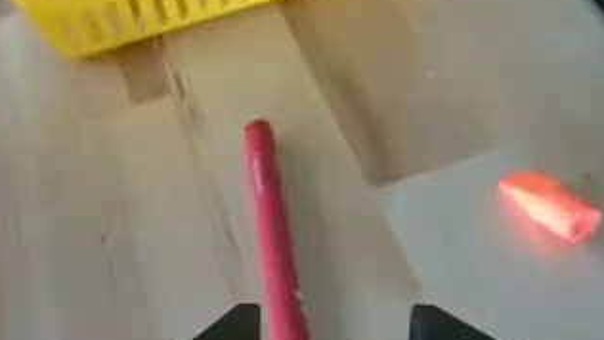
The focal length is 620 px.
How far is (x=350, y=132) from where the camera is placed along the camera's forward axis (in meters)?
0.181

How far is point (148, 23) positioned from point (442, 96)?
9.5cm

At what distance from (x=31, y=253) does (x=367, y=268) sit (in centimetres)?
9.0

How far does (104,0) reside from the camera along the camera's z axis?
0.616 feet

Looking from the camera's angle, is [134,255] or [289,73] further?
[289,73]

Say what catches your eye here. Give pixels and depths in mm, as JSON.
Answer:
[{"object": "red crayon", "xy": [280, 270], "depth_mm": 149}]

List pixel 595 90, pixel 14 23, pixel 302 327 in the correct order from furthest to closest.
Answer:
1. pixel 14 23
2. pixel 595 90
3. pixel 302 327

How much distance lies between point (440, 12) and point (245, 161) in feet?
0.278

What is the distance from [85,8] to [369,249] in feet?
0.364

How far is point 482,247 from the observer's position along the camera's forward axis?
0.510 ft

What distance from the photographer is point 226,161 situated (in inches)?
7.01

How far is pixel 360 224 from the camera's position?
16.2 centimetres

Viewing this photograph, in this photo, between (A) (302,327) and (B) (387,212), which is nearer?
(A) (302,327)

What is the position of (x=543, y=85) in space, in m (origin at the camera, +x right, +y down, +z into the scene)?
(0.071, -0.025, 0.187)

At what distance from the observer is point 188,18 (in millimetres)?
205

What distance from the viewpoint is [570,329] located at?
141 mm

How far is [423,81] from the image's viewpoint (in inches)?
7.54

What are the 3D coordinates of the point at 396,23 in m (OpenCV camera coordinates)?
(0.031, -0.047, 0.208)
